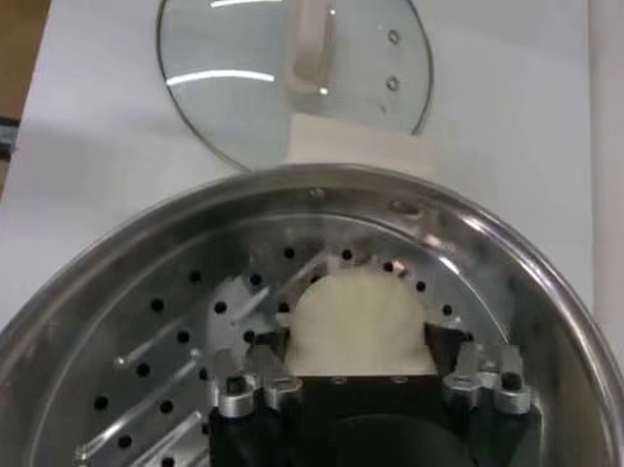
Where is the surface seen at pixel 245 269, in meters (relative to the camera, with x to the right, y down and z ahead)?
(-0.037, 0.021, 0.242)

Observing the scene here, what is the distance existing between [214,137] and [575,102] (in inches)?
16.54

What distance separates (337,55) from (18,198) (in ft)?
1.074

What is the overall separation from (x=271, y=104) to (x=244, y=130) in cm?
3.8

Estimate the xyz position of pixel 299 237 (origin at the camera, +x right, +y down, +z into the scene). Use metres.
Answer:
(-0.007, 0.003, 0.247)

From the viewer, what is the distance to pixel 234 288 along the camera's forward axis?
240mm

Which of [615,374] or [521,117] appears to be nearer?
[615,374]

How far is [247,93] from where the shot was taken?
1.375 feet

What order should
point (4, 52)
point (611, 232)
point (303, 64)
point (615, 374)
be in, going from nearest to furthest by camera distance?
point (615, 374)
point (303, 64)
point (611, 232)
point (4, 52)

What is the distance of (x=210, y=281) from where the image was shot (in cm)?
23.7

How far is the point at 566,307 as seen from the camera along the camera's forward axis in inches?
7.79

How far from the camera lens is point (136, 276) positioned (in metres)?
0.218

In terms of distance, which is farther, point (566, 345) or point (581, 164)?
point (581, 164)

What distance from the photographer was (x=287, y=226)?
24.3 cm

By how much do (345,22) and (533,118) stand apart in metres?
0.239

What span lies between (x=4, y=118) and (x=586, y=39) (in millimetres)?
1200

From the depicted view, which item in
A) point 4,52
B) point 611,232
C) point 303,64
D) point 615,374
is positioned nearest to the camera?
point 615,374

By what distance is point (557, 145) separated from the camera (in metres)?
0.466

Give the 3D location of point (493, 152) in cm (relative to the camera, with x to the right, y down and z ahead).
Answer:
(20.1, -8.9, 45.1)

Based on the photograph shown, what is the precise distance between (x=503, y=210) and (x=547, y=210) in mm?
55

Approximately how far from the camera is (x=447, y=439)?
125mm

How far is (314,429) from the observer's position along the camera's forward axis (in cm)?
13.8

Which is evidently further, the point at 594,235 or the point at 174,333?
the point at 594,235
